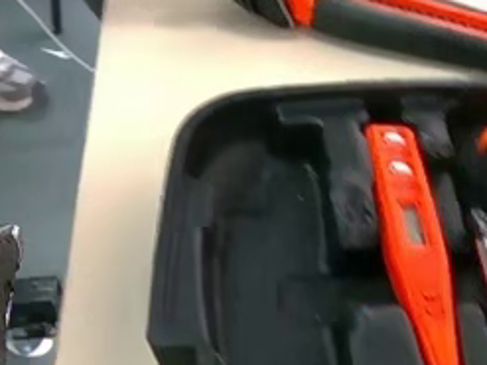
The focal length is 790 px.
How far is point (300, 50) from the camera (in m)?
0.340
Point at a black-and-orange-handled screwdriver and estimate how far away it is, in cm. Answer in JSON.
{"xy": [413, 247], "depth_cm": 23.9}
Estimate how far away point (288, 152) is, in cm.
28.3
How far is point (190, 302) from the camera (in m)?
0.224
